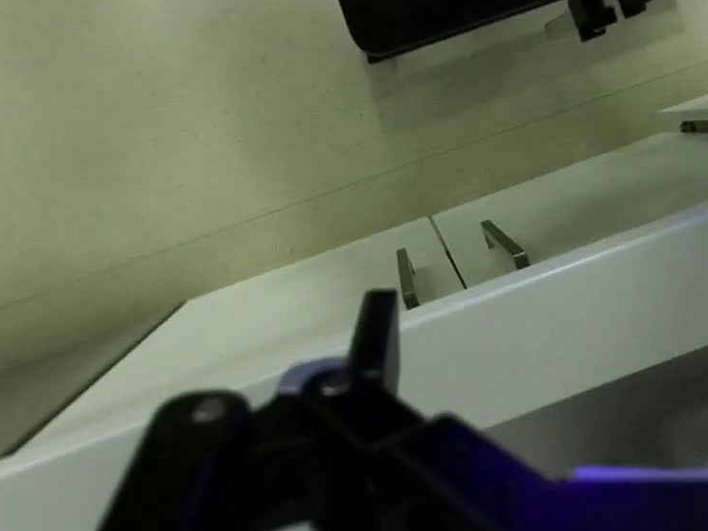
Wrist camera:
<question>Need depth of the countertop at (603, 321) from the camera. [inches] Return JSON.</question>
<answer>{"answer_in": 21.1}</answer>
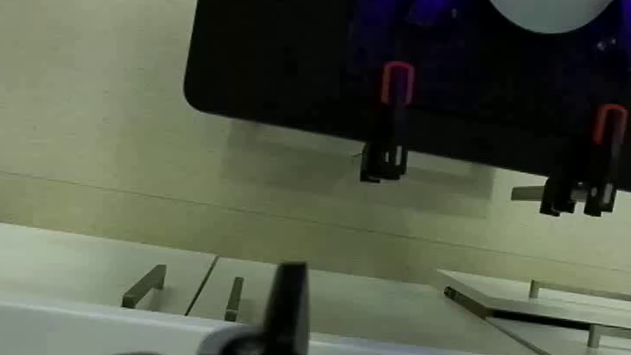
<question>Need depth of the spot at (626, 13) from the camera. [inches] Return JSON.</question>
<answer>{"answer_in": 26.4}</answer>
